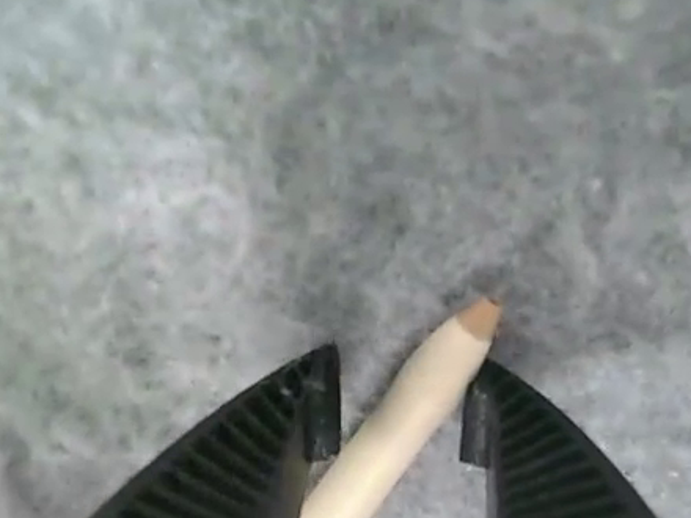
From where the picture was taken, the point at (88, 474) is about fourteen centimetres away.
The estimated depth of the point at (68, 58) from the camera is eleven centimetres.
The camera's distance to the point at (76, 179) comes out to twelve centimetres.
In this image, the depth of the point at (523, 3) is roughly ten centimetres.
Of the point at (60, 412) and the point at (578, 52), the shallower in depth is the point at (578, 52).
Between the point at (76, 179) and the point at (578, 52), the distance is eight centimetres.
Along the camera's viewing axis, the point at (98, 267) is twelve centimetres out.
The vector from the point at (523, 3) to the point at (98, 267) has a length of eight centimetres.
